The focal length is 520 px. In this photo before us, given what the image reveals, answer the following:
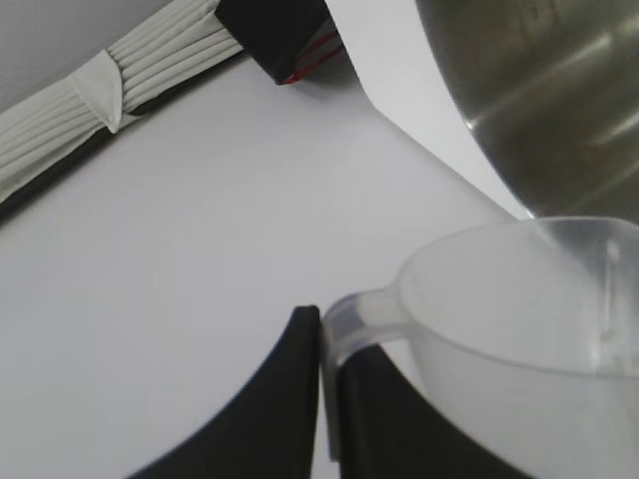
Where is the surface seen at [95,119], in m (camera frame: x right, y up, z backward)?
(-0.338, 0.156, -0.761)

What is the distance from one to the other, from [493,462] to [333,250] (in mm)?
483

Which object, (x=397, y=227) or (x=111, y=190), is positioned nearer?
(x=397, y=227)

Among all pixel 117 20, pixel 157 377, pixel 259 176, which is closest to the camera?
pixel 157 377

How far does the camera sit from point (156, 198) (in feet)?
2.195

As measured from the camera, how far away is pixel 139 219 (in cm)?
65.5

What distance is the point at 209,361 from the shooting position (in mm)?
513

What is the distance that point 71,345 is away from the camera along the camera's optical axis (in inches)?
22.49

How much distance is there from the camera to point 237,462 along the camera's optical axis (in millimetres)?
63

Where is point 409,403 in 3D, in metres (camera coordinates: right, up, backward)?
(0.013, -0.028, -0.080)

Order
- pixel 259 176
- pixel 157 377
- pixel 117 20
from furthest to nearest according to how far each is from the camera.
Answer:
pixel 117 20 > pixel 259 176 > pixel 157 377

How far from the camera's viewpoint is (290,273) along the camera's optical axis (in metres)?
0.545

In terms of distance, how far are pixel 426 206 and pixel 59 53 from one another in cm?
61.1

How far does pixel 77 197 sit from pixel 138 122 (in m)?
0.144

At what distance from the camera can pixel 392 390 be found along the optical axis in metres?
0.084

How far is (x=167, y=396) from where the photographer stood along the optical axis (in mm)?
503

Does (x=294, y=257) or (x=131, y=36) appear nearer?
(x=294, y=257)

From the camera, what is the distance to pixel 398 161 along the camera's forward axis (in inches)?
23.25

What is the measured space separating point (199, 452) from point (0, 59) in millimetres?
865

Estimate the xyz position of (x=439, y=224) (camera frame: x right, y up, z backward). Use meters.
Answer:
(0.117, 0.002, -0.531)

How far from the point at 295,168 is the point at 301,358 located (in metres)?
0.544

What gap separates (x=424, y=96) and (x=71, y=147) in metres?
0.554

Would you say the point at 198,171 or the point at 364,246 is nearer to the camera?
the point at 364,246
